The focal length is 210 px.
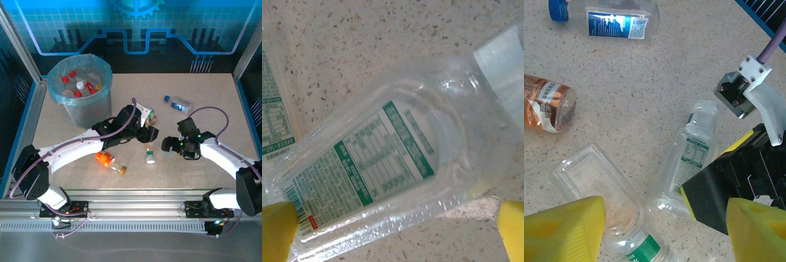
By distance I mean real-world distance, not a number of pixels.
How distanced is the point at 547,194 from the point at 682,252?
0.18m

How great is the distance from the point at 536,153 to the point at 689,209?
0.19 meters

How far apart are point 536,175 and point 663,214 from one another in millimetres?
161

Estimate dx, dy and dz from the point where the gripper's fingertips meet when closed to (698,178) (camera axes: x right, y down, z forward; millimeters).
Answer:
(32, 5, 83)

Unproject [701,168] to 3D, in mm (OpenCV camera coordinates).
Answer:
(57, 45, 256)

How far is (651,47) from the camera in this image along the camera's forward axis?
379 millimetres

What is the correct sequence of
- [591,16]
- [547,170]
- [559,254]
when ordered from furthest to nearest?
[591,16]
[547,170]
[559,254]

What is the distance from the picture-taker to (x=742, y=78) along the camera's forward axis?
17.2 cm

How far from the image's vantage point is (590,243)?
0.08 metres

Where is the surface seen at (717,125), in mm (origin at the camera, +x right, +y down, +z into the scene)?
(105, -10, 352)

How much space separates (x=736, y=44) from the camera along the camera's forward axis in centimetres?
45.0

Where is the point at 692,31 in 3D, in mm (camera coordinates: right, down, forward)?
(76, -202, 426)

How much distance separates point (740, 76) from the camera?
173 millimetres

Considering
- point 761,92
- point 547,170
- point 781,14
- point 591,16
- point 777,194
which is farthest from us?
point 781,14

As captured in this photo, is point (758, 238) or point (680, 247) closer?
point (758, 238)

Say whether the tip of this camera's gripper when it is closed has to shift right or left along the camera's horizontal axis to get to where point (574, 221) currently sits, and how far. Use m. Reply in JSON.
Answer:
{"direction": "left", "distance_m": 0.030}

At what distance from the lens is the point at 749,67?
0.17 m

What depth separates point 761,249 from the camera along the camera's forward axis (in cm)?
6.1

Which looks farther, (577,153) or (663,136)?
(663,136)

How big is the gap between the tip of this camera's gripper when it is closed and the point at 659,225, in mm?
194

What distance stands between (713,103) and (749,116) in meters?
0.09

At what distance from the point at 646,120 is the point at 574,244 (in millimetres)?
259

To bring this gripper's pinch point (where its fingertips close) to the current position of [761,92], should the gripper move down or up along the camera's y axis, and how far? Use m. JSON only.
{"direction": "up", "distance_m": 0.066}

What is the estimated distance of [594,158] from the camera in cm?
21.8

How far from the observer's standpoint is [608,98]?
1.041 feet

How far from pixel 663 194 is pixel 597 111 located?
14.6 centimetres
